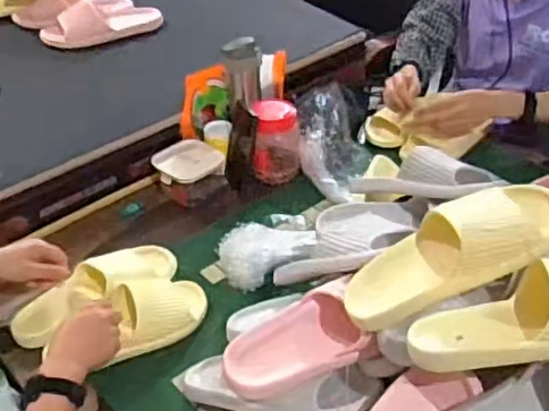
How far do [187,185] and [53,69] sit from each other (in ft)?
1.558

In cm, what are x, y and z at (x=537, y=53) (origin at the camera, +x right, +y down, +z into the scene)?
(48.6, -28.1, 126.2)

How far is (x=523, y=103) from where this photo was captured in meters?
1.171

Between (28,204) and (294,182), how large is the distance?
447 millimetres

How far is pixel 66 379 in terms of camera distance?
81.9cm

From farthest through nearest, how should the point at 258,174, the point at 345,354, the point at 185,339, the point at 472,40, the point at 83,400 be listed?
the point at 472,40 > the point at 258,174 > the point at 185,339 > the point at 83,400 > the point at 345,354

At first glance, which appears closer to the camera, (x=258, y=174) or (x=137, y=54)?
(x=258, y=174)

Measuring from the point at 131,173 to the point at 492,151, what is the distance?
25.39 inches

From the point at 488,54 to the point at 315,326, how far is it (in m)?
0.789

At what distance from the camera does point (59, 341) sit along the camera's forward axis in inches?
34.13

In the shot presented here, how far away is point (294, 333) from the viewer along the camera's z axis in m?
0.774

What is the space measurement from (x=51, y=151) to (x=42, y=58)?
7.62 inches

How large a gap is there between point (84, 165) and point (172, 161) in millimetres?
154

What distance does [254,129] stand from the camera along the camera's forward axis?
3.771 ft

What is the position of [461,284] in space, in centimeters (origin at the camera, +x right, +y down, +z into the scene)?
(18.4, 7.9, 66.8)

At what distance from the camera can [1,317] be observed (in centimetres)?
101.8

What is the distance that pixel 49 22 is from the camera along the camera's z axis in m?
1.463

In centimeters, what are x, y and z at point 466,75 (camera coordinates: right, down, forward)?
(39.0, -26.4, 138.5)

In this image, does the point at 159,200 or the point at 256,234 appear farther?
the point at 159,200

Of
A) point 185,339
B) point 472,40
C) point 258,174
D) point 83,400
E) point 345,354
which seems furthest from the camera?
point 472,40

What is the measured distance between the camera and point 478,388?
660 mm

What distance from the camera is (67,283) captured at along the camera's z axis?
1012 millimetres
